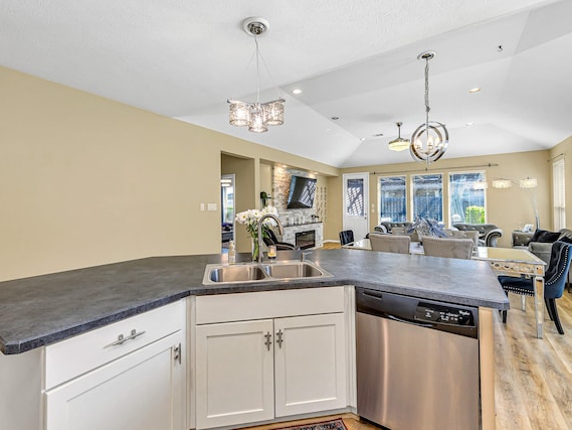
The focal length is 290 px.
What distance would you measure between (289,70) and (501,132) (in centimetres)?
636

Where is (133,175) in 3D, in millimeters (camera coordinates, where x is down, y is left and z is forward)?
(-484, 1893, 3438)

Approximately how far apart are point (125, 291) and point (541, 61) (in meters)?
4.67

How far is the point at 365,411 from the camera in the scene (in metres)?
1.63

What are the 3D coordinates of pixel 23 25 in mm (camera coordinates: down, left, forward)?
(-1323, 1838, 1907)

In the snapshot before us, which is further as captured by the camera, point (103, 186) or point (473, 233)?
point (473, 233)

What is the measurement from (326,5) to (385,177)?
26.2 ft

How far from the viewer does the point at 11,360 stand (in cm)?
96

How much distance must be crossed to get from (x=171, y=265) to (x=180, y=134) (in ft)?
8.71

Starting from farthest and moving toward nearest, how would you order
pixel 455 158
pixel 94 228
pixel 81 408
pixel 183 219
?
pixel 455 158
pixel 183 219
pixel 94 228
pixel 81 408

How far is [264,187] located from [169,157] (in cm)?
311

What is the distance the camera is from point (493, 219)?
7.82 metres

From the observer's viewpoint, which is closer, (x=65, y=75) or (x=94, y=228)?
(x=65, y=75)

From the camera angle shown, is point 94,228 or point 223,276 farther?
point 94,228

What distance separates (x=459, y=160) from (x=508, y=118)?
2.66 meters

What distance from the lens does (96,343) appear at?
1.03 metres

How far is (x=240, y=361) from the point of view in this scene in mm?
1506

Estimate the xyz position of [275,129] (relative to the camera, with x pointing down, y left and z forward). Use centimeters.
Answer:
(-164, 20, 547)

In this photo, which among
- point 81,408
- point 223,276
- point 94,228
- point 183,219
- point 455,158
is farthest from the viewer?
point 455,158

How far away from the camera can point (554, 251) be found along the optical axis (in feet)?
10.3

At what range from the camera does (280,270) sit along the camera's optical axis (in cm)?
206

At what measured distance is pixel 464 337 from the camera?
52.8 inches

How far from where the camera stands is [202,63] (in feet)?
8.40
